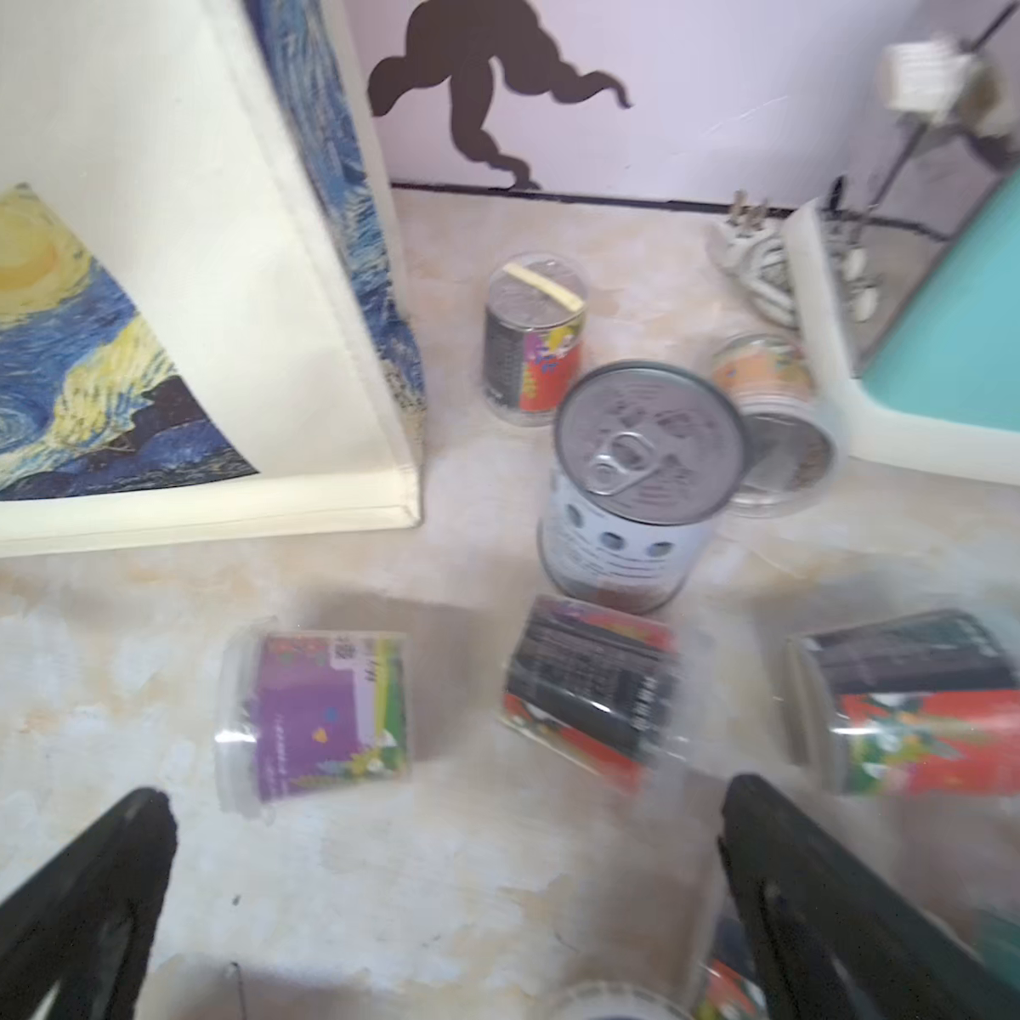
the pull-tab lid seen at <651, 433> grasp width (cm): 7.3
